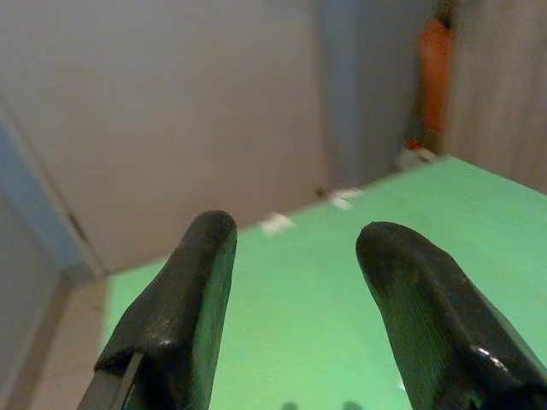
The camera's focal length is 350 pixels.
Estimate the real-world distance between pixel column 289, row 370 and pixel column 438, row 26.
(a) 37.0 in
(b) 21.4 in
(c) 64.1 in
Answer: a
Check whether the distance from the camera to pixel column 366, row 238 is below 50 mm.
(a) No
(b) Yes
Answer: a
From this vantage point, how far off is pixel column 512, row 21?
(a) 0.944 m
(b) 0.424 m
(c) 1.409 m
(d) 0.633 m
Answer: d
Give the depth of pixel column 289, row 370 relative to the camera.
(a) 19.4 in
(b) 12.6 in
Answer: b
